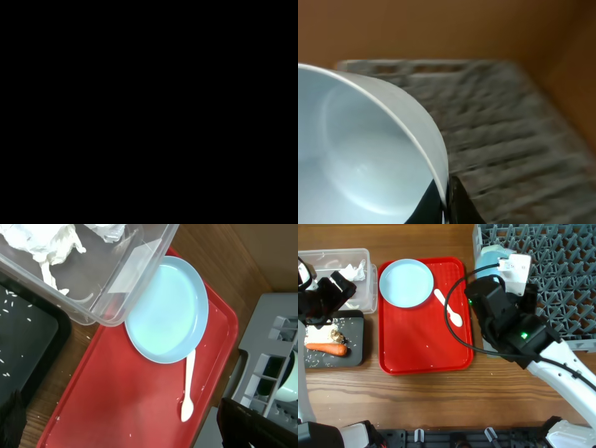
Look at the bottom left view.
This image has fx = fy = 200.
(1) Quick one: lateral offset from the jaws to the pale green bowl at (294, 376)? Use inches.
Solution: Probably 12.9 in right.
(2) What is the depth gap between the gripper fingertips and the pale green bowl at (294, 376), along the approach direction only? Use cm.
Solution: Roughly 23.7 cm.
